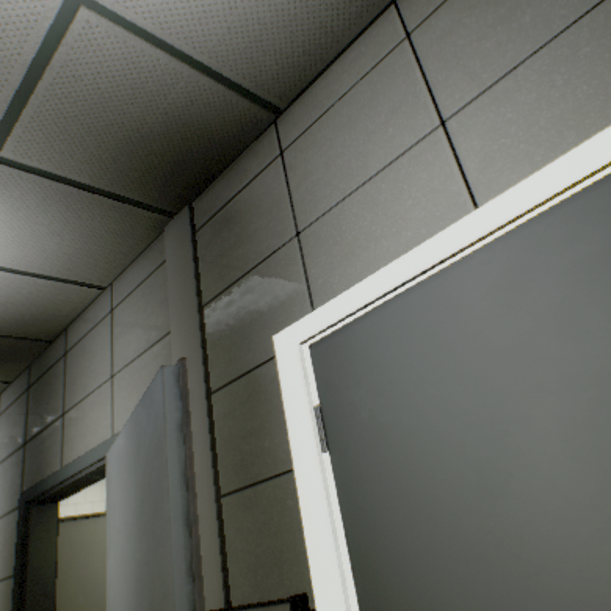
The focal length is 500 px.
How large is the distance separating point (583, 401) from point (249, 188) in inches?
75.5

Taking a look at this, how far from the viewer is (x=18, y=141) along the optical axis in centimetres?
245

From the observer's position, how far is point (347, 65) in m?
2.24

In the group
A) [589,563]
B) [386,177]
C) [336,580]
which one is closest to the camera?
[589,563]

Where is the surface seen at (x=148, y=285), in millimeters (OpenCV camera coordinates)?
(-999, -134, 3320)

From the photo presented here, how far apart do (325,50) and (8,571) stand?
446 cm

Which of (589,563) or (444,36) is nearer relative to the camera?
(589,563)

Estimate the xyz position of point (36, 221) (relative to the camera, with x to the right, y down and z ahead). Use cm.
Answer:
(-152, -49, 299)

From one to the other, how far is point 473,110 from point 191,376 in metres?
1.86

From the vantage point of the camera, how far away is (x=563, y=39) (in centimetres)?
149

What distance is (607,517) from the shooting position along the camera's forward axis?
120cm

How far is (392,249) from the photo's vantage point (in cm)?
186

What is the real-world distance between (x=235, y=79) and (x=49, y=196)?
4.13ft

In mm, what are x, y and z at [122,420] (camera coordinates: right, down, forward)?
(-1113, 703, 3233)

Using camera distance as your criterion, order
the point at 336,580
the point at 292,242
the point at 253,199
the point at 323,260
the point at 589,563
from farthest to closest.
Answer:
the point at 253,199, the point at 292,242, the point at 323,260, the point at 336,580, the point at 589,563

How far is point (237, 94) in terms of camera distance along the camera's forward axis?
2.38 m

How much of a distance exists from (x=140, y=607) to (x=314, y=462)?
0.88 metres

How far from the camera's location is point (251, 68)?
2.26 m

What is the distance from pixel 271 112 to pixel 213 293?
3.24 feet

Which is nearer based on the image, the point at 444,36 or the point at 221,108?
the point at 444,36

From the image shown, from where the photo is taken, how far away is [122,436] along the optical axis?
8.52 ft

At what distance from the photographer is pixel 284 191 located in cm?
242
